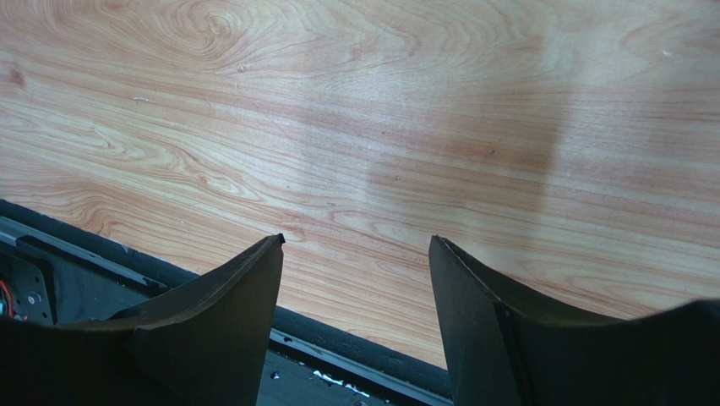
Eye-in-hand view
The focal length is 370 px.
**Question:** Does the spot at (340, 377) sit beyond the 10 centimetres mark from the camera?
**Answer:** Yep.

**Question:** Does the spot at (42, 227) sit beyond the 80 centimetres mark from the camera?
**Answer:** Nope.

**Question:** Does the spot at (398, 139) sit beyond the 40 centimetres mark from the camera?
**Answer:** Nope.

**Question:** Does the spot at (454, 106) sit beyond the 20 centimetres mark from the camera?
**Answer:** Nope.

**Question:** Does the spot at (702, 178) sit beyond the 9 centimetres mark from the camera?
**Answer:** Yep.

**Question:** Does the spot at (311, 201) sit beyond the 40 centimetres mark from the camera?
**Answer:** Nope.

